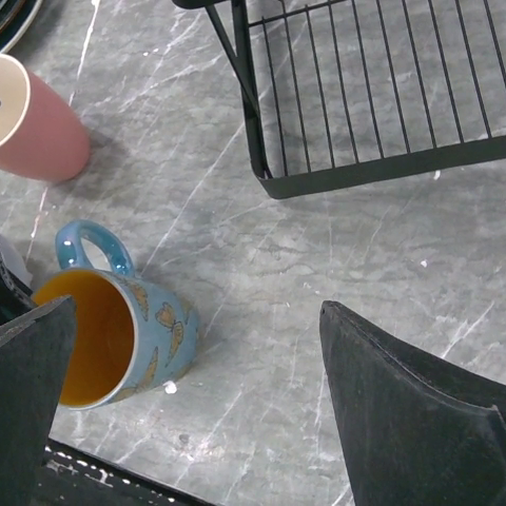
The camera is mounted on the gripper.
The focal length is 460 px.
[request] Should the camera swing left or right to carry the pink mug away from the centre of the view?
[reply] Right.
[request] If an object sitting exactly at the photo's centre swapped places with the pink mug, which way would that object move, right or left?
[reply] Left.
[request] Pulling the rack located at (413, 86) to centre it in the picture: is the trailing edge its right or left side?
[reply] Right.
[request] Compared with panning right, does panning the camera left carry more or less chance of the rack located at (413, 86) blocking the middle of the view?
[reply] Less.
